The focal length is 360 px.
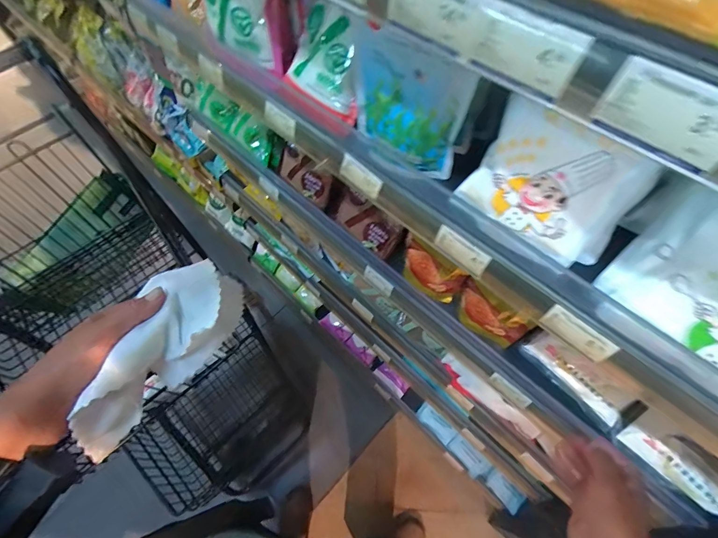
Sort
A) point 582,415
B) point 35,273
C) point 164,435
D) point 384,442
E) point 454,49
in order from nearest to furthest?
point 454,49 → point 582,415 → point 35,273 → point 164,435 → point 384,442

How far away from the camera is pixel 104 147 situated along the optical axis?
0.80m

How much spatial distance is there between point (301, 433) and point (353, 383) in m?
0.25

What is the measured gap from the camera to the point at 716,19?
175 mm

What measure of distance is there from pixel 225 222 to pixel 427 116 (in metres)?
1.26

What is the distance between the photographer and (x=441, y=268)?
0.57 metres

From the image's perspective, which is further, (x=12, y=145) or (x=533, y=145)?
(x=12, y=145)

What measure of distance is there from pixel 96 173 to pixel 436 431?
1.11 m

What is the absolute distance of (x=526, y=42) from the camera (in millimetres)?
216

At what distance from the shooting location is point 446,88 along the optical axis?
0.33 metres

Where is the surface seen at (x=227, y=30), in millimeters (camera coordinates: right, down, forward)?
(-177, -321, 488)

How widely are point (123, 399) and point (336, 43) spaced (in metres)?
0.44

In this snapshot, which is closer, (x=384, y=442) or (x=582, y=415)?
(x=582, y=415)

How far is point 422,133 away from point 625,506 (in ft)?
1.37

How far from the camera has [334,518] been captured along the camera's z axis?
3.717ft

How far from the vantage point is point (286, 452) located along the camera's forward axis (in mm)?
1092

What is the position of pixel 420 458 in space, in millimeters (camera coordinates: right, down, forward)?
(200, 624, 1189)

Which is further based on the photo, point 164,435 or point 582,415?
point 164,435

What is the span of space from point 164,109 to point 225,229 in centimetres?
46.6

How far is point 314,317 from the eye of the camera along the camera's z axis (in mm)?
1304

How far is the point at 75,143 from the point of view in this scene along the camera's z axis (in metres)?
0.74

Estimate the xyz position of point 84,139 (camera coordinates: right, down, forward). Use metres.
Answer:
(-0.578, -0.272, 0.762)

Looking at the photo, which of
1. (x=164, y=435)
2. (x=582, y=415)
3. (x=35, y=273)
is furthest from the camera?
(x=164, y=435)
